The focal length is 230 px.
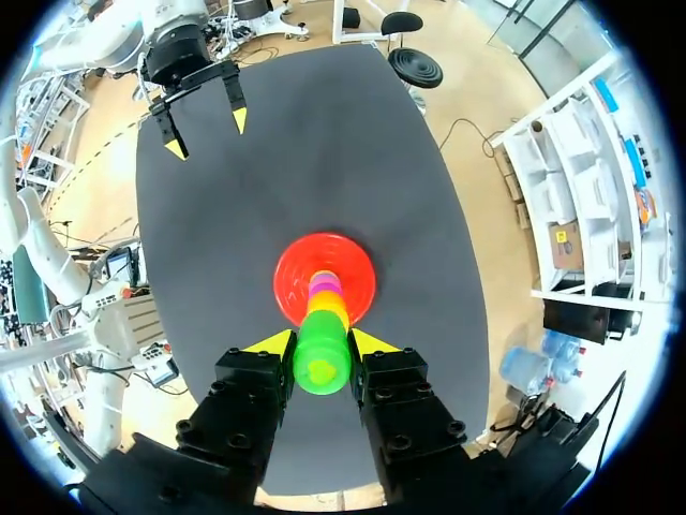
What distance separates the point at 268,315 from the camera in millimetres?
382

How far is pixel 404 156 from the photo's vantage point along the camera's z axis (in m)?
0.395

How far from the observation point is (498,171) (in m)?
1.143

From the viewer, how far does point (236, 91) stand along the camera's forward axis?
22.6 centimetres

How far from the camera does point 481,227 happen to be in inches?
44.85

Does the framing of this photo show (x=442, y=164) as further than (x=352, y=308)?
Yes

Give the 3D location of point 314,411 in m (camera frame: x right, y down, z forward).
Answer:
(-0.031, 0.320, 0.368)

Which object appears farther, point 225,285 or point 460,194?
point 460,194

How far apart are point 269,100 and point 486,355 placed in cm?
73.2

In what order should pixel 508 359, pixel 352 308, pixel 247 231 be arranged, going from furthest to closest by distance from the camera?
pixel 508 359 → pixel 247 231 → pixel 352 308

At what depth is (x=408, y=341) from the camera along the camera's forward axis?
0.382 meters

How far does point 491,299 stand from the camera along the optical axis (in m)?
1.129

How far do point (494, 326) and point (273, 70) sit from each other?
167.5 cm

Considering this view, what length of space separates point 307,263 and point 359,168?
195 millimetres

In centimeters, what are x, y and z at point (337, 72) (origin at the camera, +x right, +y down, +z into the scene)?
(1.6, -40.7, 40.0)

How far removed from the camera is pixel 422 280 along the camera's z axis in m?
0.387

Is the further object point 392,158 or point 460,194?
point 460,194

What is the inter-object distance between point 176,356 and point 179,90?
0.503m

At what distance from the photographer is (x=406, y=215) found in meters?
0.392

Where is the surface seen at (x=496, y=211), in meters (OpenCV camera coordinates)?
(1.053, -0.245, 1.138)

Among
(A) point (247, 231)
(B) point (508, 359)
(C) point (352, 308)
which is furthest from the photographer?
(B) point (508, 359)

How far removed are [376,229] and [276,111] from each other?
317 millimetres

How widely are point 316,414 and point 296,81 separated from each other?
0.710 metres
